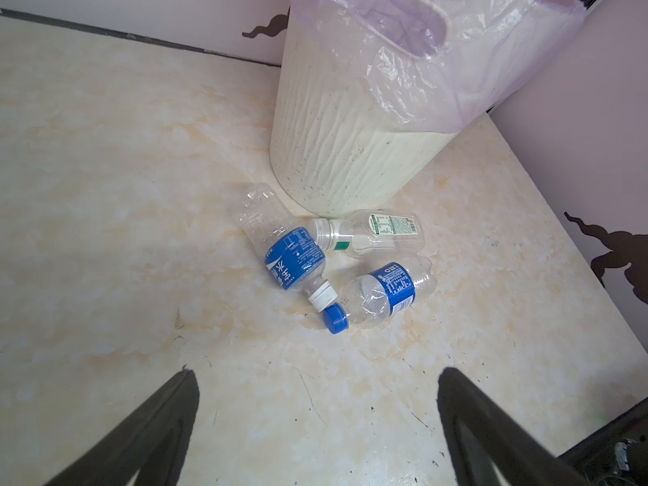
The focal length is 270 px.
Range to the surface at (479, 230) in inches?
Answer:
21.1 inches
At what distance from the camera does the surface at (3, 332) appear in inches?
Answer:
9.3 inches
Give me the depth of the surface at (372, 429). In inches, please.
Answer:
12.4 inches
What's the camera depth reading for the surface at (131, 167) in inches?
Answer:
13.4 inches
